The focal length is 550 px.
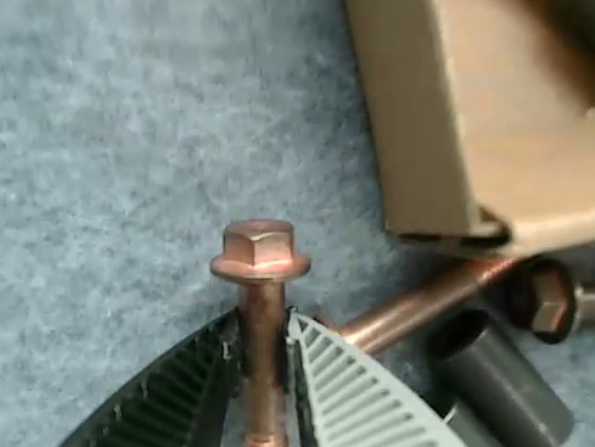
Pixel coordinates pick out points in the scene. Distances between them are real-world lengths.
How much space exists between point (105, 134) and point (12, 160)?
0.022 meters

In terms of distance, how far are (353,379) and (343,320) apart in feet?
0.117

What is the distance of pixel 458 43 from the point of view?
142mm

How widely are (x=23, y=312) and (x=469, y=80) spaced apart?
12.3 cm

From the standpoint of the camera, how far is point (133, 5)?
133mm

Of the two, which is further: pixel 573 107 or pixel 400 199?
pixel 573 107

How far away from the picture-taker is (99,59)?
0.131 meters

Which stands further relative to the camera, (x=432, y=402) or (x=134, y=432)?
(x=432, y=402)

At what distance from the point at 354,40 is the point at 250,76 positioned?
0.026m

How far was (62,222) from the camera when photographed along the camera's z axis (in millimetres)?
130

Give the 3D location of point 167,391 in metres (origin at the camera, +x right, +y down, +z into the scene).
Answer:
(-0.024, 0.031, 0.100)

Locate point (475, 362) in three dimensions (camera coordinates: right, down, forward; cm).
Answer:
(4.1, 3.2, 12.8)

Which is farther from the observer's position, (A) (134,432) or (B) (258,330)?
(B) (258,330)

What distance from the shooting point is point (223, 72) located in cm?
13.5

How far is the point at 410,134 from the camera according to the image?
109 mm

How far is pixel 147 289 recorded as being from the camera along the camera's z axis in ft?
0.433

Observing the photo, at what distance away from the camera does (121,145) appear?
13.2 cm

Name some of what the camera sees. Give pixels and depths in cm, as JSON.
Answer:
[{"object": "copper bolt", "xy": [260, 253], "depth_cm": 11.1}, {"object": "sleeve", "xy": [504, 386], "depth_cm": 12.9}]
